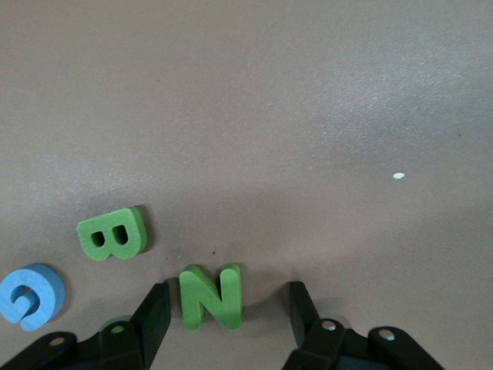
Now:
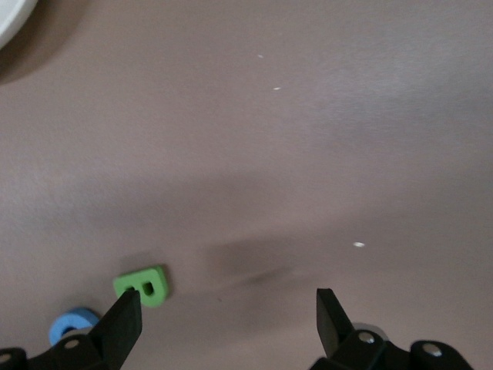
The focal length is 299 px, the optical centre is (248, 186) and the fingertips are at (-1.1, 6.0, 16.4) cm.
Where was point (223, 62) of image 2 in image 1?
out of view
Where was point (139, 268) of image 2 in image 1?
[110, 209]
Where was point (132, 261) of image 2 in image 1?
[102, 201]
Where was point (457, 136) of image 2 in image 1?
out of view
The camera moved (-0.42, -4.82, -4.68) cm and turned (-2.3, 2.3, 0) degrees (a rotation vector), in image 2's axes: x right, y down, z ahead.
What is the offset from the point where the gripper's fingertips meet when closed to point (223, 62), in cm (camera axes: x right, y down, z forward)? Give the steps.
Match in image 1: out of view, so can't triangulate
Depth by eye ≈ 18.3 cm
Right of the camera = (x − centre x) × depth ÷ focal length = (223 − 248) × 18.3 ÷ 299 = -1.5 cm
Down from the camera = (y − centre y) × depth ÷ focal length = (62 − 186) × 18.3 ÷ 299 = -7.6 cm
From the fingertips = (right, down, depth) − fingertips = (-1.5, -7.6, 18.3) − (-1.1, 6.0, 16.4) = (-0.4, -13.6, 1.9) cm
Between the fingers? no
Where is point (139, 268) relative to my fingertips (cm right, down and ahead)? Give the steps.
Match in image 1: (110, 209)
Lens distortion: small
Without the rotation = (110, 209) rotated by (2.3, -2.3, 0) degrees = (95, 197)
Disparity in y = 197 − 268 = -71 px
Pixels from centre = 197 − 186 = 11 px
Depth = (focal length × move down − pixels from centre × move ahead) ÷ disparity = (299 × (-4.82) − 11 × (-4.68)) ÷ (-71) = (-1441.18 − (-51.48)) ÷ (-71) = -1389.7 ÷ (-71) = 19.6 cm
Right of the camera = (x − centre x) × depth ÷ focal length = (139 − 248) × 19.6 ÷ 299 = -7.1 cm
Down from the camera = (y − centre y) × depth ÷ focal length = (268 − 186) × 19.6 ÷ 299 = 5.4 cm
From the fingertips = (right, down, depth) − fingertips = (-7.1, 5.4, 19.6) − (-1.1, 6.0, 16.4) = (-6.0, -0.6, 3.2) cm
Between the fingers? no
